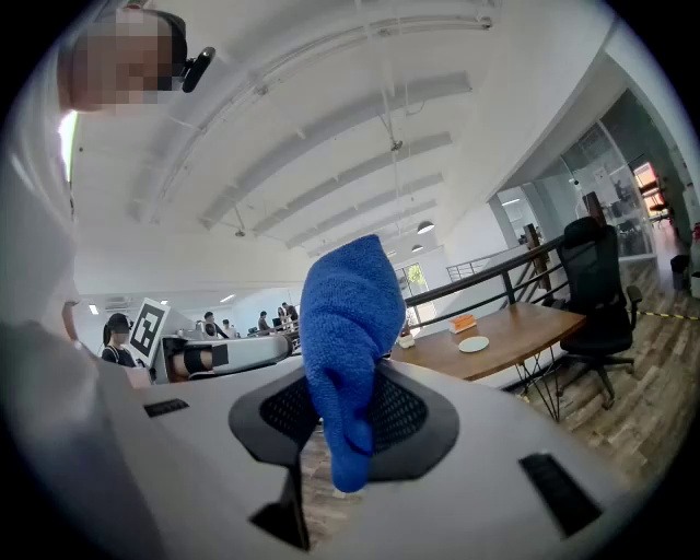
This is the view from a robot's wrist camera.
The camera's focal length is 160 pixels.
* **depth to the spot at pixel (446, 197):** 461.6 cm
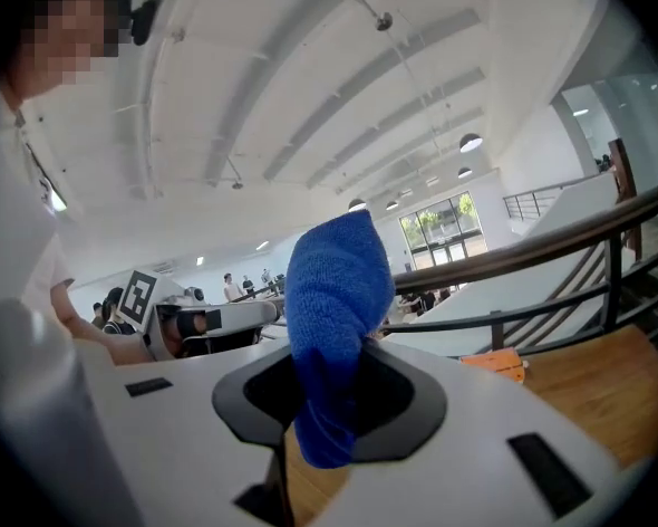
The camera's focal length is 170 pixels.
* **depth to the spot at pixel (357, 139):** 357.5 cm
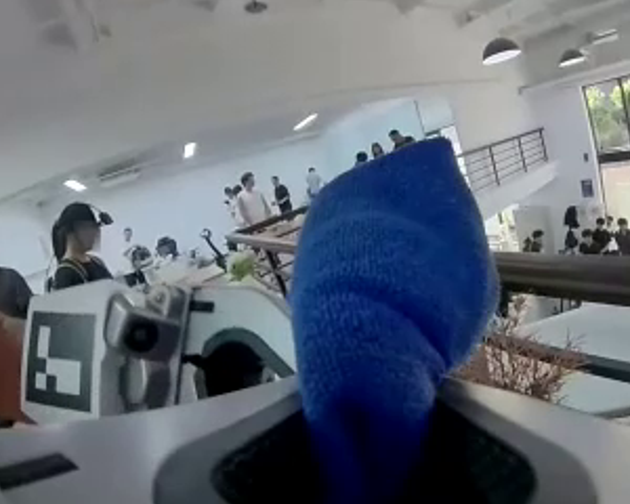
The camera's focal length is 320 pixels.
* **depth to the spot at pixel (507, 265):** 55.3 cm
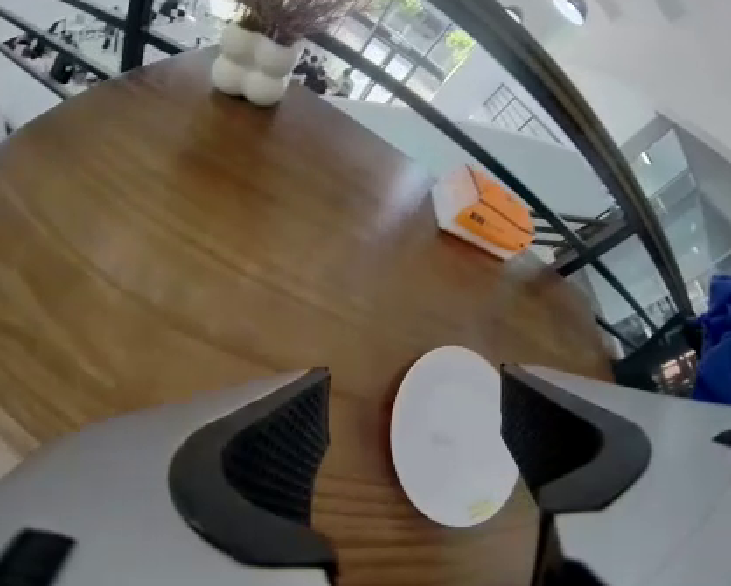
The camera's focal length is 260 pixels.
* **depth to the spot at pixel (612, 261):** 320.1 cm
